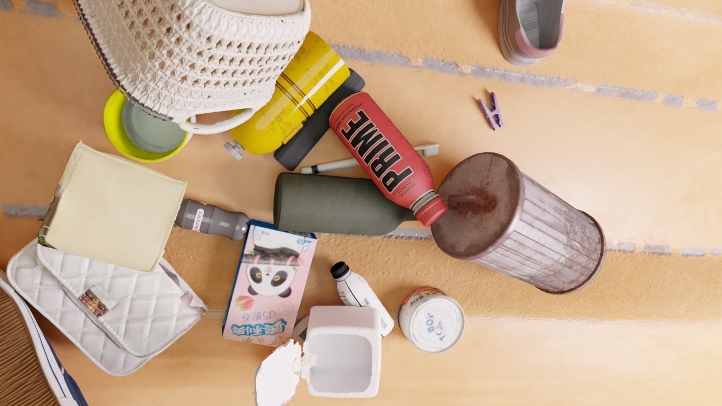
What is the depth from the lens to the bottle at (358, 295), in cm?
69.1
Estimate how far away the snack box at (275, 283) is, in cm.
66.4
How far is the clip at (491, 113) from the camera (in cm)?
69.8
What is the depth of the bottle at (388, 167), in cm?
61.3
